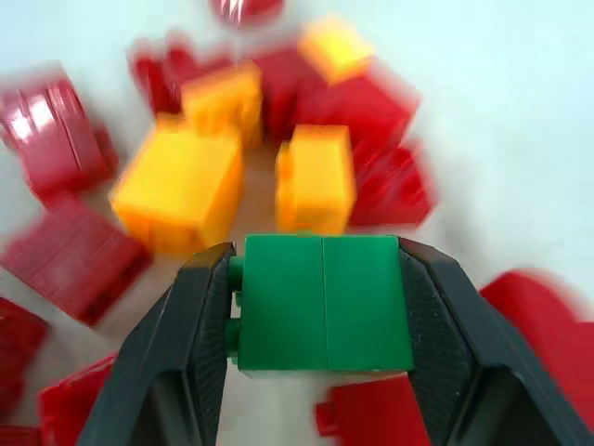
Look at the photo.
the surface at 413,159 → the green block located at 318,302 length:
0.087 m
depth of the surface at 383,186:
0.136 m
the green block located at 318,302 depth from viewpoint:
0.082 m
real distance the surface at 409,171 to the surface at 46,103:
0.142 m
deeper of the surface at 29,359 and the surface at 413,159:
the surface at 413,159
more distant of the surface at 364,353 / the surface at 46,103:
the surface at 46,103
